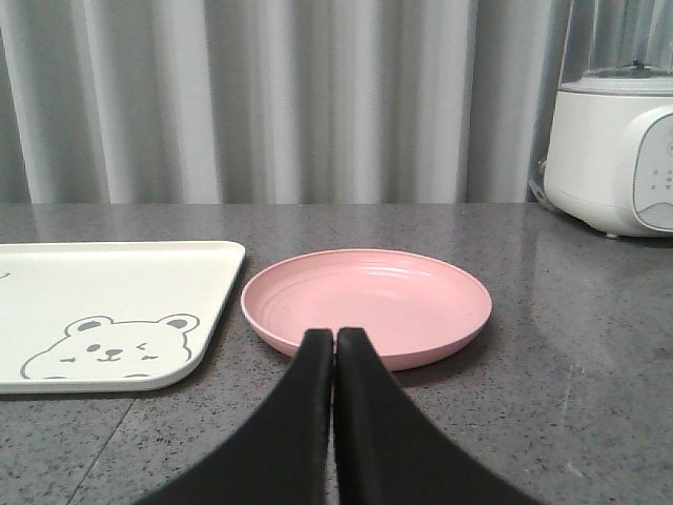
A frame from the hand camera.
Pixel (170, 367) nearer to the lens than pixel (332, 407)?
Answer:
No.
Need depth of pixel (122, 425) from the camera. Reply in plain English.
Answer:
Maybe 0.314 m.
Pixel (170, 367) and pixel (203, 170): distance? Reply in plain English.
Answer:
Close to 0.485 m.
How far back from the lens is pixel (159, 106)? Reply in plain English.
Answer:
Roughly 0.797 m from the viewpoint.
